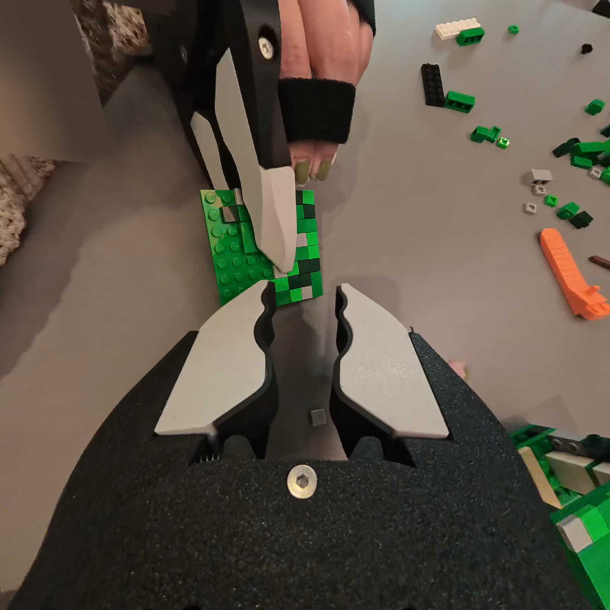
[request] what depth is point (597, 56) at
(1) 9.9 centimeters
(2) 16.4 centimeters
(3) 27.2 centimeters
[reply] 3
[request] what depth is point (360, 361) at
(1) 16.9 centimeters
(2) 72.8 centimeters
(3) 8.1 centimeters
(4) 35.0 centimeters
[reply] 3
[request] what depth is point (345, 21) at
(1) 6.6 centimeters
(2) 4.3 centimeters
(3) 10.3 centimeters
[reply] 3
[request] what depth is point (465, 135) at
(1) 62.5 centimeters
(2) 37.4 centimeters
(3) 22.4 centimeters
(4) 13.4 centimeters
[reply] 3
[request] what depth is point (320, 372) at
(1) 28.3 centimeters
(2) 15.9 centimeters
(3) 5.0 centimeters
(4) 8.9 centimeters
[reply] 2
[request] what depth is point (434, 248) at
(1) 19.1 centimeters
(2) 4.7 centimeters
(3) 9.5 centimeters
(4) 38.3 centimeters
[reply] 1
